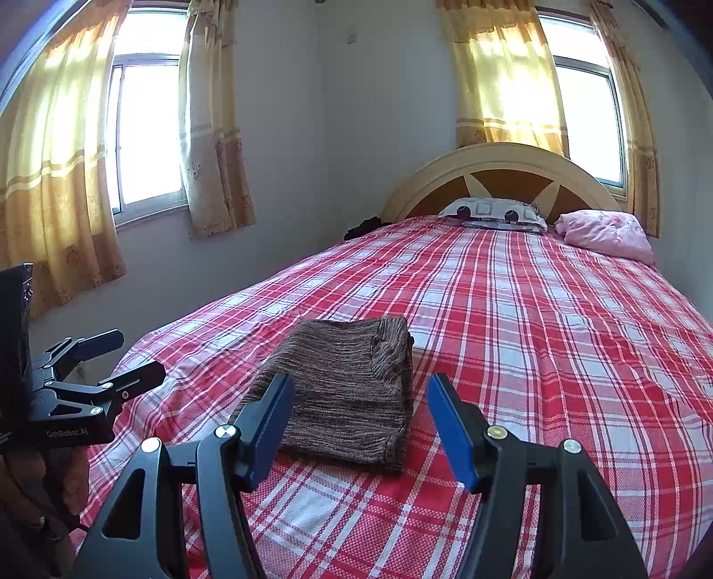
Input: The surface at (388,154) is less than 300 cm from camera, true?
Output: Yes.
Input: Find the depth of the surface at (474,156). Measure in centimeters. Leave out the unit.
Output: 148.7
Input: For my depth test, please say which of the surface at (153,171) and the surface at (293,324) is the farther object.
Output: surface at (153,171)
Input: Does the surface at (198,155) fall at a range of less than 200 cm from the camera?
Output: Yes.
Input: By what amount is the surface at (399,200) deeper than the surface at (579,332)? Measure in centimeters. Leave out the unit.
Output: 149.7
